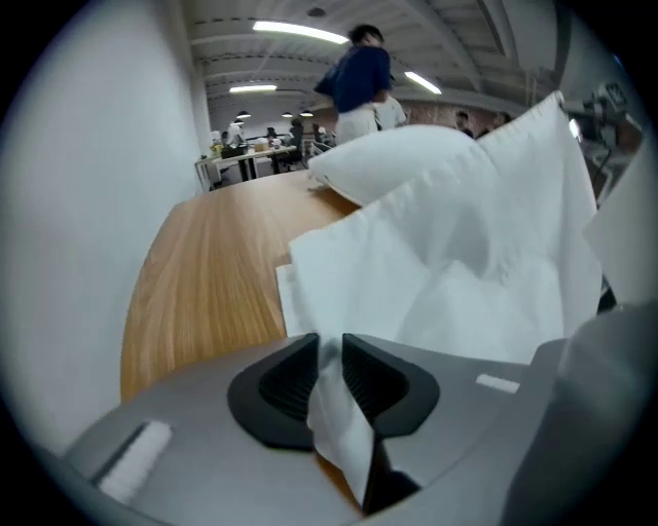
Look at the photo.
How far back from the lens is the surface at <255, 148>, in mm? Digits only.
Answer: 1364
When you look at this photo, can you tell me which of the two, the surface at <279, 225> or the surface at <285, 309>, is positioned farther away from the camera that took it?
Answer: surface at <279, 225>
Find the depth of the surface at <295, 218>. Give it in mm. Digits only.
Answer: 250
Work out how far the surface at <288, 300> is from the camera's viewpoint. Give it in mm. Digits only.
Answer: 138
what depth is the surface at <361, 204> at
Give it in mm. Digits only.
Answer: 244
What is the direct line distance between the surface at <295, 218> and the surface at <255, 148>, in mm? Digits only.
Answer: 1749
